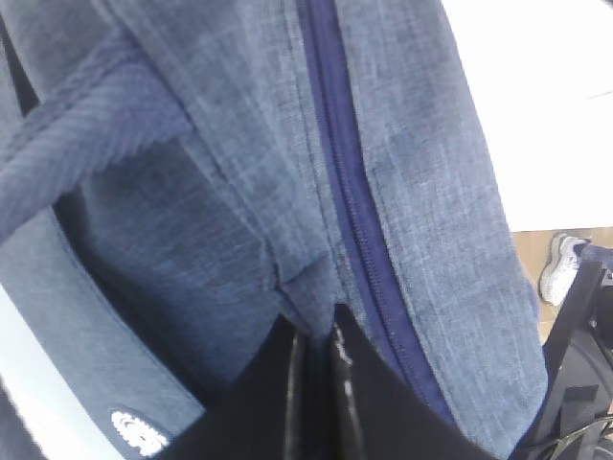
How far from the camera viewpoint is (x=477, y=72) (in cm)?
43.8

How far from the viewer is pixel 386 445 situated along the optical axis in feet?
0.207

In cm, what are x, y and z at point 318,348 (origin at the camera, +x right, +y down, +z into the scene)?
(0.2, 2.8, 9.8)

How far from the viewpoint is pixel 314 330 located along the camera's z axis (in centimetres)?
9.8

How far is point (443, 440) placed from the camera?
65mm

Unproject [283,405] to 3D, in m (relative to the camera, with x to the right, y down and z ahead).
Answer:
(-0.004, 0.030, 0.074)

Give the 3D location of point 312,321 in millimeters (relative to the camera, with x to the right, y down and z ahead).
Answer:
(1, 22, 98)

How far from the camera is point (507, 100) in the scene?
0.459 meters

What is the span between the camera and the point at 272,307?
0.102m

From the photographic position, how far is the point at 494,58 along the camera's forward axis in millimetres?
450

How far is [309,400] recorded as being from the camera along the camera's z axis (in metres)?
0.092

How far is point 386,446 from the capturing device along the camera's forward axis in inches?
2.47

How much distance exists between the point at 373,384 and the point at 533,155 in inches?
18.06

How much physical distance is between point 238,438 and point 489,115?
43.8 cm
